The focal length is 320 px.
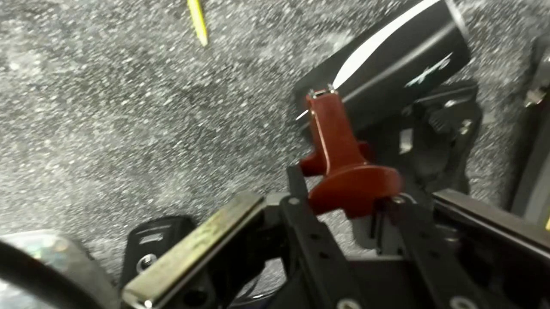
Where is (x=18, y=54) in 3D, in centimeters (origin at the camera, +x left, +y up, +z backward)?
(22.5, 8.8, -27.5)

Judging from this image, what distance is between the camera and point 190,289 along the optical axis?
0.272ft

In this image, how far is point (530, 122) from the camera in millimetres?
366

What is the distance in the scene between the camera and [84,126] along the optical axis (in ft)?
1.059

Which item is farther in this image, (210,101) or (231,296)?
(210,101)

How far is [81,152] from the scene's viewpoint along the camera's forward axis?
343 mm

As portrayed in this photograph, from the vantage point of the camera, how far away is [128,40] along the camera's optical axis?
0.275 m

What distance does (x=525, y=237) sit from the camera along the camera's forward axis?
10.3 cm

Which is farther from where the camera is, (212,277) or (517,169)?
(517,169)

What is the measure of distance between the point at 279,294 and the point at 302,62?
0.251 m

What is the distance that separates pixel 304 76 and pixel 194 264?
24.8 cm

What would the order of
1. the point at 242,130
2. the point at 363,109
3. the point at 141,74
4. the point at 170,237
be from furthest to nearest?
the point at 170,237 → the point at 242,130 → the point at 141,74 → the point at 363,109

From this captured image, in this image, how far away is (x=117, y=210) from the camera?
0.400 m

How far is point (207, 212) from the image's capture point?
0.415m

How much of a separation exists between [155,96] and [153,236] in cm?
18.3

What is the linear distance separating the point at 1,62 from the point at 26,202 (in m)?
0.183

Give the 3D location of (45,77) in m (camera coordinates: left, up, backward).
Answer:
(0.211, 0.072, -0.289)

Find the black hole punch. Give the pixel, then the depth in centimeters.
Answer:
[438,137], 30.7 centimeters
